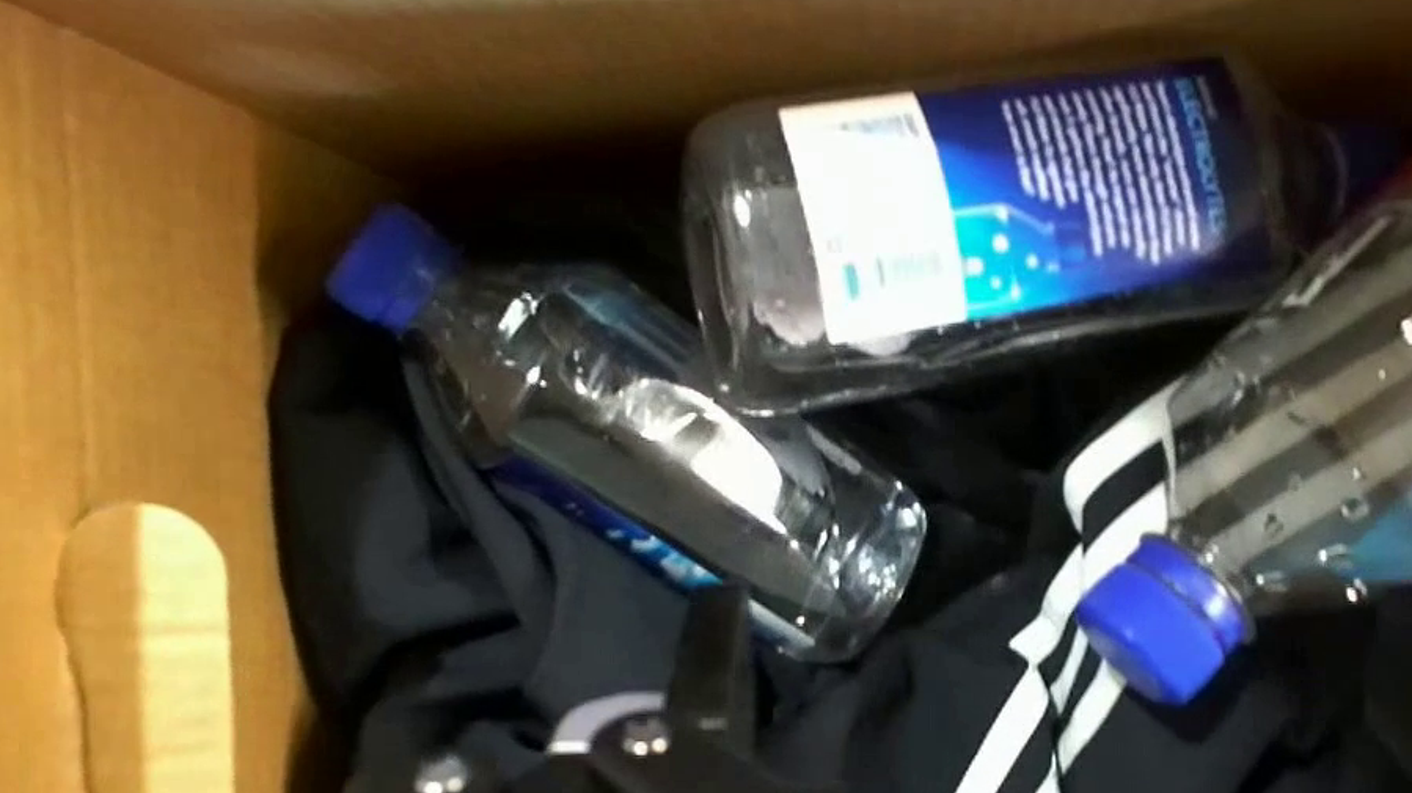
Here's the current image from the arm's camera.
The labelled bottle near (1005, 219) is approximately 0.058 m in width.
The longest measurement of the labelled bottle near (1005, 219) is around 0.136 m.
The distance from the camera to the labelled bottle near (1005, 219) is 0.243 m.
